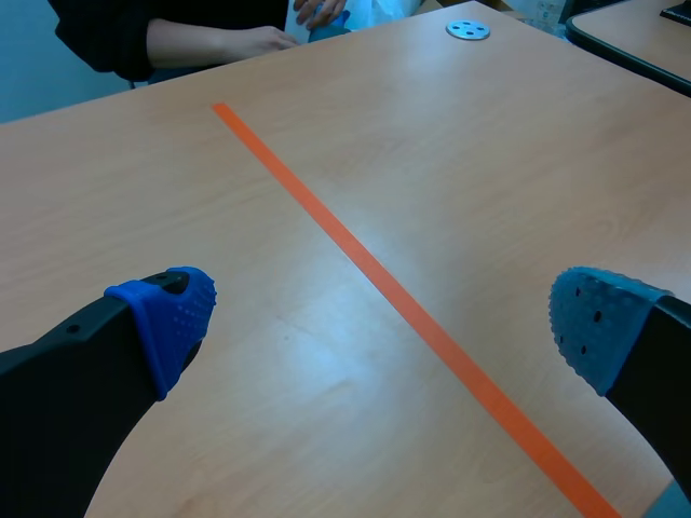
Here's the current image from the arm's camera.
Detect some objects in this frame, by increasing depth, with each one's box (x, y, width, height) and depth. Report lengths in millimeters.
- orange tape strip: [213, 104, 407, 414]; 286 mm
- round metal disc: [446, 19, 44, 21]; 743 mm

